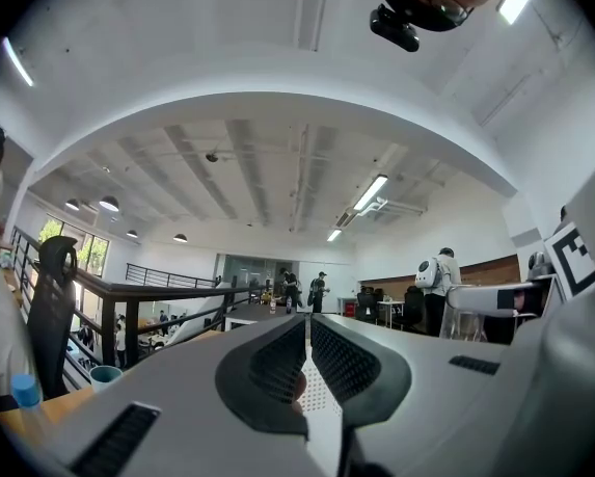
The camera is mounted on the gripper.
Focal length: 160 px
Query: distance camera the point at (363, 170)
A. 3.13 meters
B. 6.47 meters
Result: A
Query: Is the point at (225, 270) further away from the camera than the point at (279, 164)?
A. Yes
B. No
Result: A
Query: How much distance separates the camera from the point at (342, 272)?
A. 6.15 meters
B. 12.80 meters
Result: A
Query: whether the point at (275, 165) is farther from the viewer than the point at (350, 243)
A. Yes
B. No
Result: B
Query: How far is the point at (329, 253) from me, looking through this camera?
A. 13.85 meters
B. 65.57 meters
C. 6.37 meters
D. 30.14 meters
Result: C
